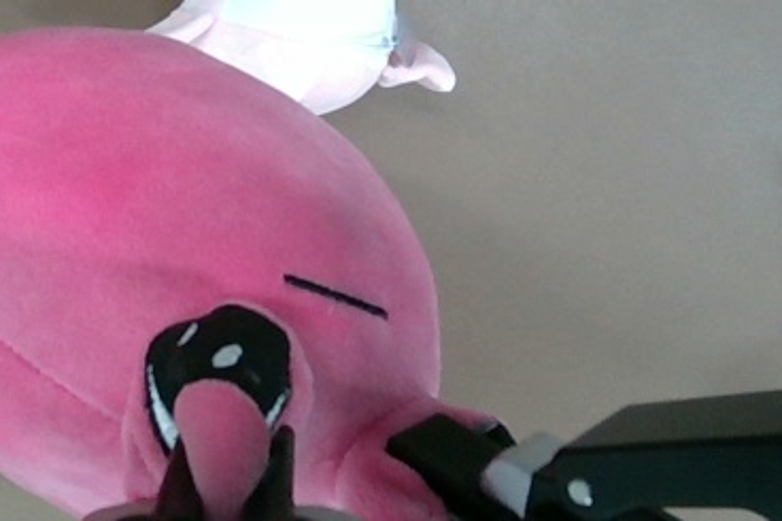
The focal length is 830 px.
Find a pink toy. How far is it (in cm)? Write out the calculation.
Location: (115, 251)
Edge pixels: (35, 492), (322, 123)
Size in the image = sqrt((322 - 35)**2 + (492 - 123)**2) = 467 px
Real size ~ 11.3 cm
Distance from the camera = focal length * real size / size in the image = 830 * 11.3 / 467 = 20.1 cm
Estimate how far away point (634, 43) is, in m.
0.61
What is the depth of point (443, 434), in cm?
18.5
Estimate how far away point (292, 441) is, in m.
0.15
